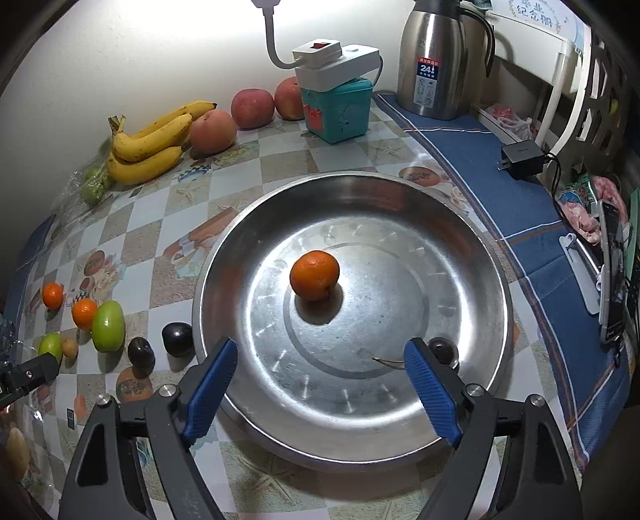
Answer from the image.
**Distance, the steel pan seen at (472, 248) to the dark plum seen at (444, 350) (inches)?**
3.4

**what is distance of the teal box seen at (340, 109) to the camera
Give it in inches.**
9.8

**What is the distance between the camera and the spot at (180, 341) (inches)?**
6.3

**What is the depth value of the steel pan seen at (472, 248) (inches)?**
6.8

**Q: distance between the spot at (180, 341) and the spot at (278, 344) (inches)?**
3.0

